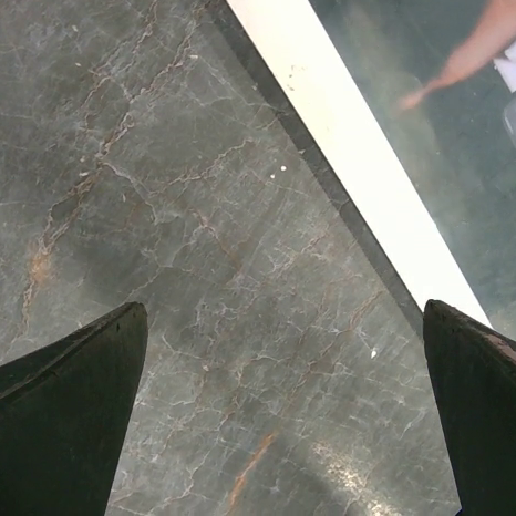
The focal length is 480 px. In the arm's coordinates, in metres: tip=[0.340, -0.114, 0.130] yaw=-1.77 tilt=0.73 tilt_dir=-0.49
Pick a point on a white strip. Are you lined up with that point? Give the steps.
White strip: at (272, 9)
Where the gripper would land if lowered straight down: (228, 245)
Offset right in the picture ≈ 0.025 m
Offset up in the picture ≈ 0.121 m
Picture right, in the arm's axes = (cos(yaw), sin(yaw)) = (cos(-1.77), sin(-1.77)) = (-0.198, -0.980)
Picture up, in the arm's axes = (-sin(yaw), cos(yaw)) = (0.980, -0.198)
Move = offset right × picture right + offset up × picture up = 0.025 × (-0.198, -0.980) + 0.121 × (0.980, -0.198) = (0.114, -0.048) m
Target = tip + move = (0.340, -0.114) + (0.114, -0.048) = (0.454, -0.162) m
Distance to move = √(0.114² + (-0.048)²) = 0.124 m
Lined up (within 0.02 m)? 0.124 ≥ 0.02, so no
